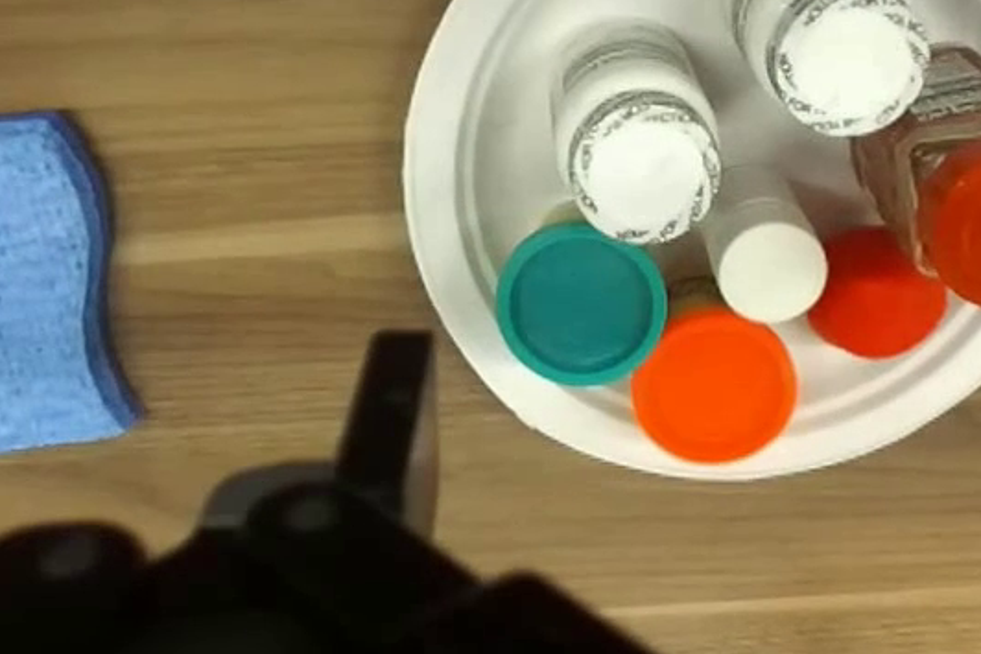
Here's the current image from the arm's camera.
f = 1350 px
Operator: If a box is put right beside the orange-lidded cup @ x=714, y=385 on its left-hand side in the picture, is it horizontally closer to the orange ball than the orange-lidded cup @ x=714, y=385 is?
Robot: No
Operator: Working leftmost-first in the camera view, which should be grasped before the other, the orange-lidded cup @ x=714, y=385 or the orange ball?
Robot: The orange-lidded cup
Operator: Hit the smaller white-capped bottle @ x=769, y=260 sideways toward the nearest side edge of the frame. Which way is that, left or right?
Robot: Right
